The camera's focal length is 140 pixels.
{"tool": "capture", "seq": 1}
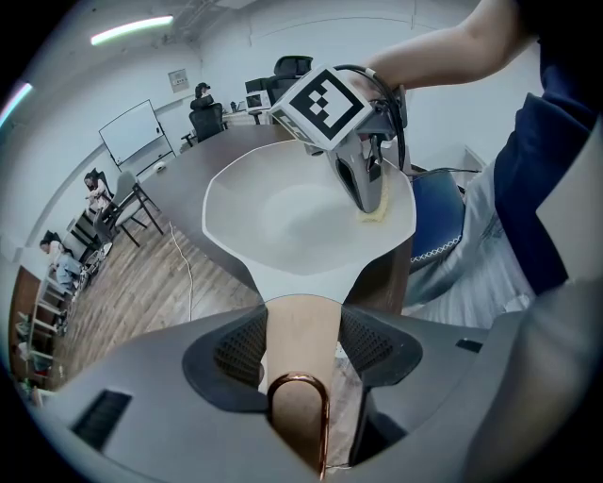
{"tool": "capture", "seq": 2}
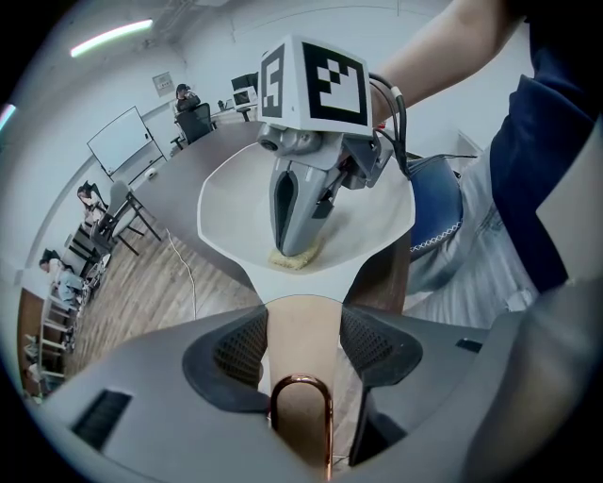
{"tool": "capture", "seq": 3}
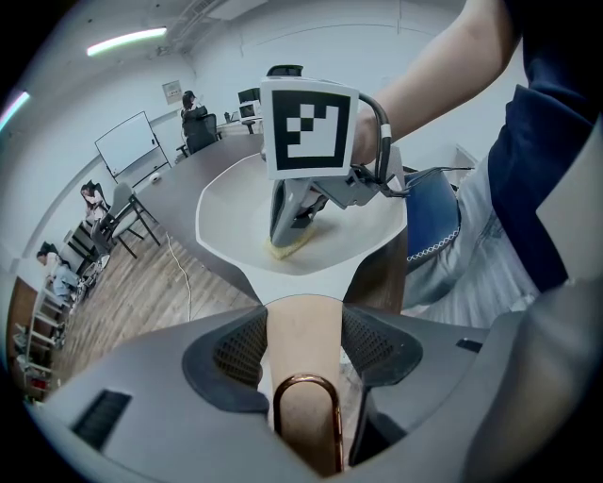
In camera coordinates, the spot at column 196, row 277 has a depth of 42 inches.
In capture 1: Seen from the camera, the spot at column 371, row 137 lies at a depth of 5 inches.
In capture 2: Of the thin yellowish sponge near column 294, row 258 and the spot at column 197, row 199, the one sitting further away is the spot at column 197, row 199.
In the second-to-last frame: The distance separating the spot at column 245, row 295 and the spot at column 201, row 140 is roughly 45 inches.
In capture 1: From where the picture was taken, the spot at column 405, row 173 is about 15 inches away.
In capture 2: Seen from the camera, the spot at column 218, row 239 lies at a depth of 6 inches.
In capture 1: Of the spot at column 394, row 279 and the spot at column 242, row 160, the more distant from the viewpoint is the spot at column 242, row 160.
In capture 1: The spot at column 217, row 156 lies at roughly 20 inches from the camera.
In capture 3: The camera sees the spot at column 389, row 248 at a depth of 9 inches.
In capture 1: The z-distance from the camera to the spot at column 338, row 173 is 8 inches.
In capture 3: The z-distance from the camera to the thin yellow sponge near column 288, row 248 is 8 inches.
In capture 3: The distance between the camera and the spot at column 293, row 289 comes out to 4 inches.
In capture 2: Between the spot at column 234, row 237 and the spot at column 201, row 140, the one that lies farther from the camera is the spot at column 201, row 140.
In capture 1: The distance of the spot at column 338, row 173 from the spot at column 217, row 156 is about 23 inches.
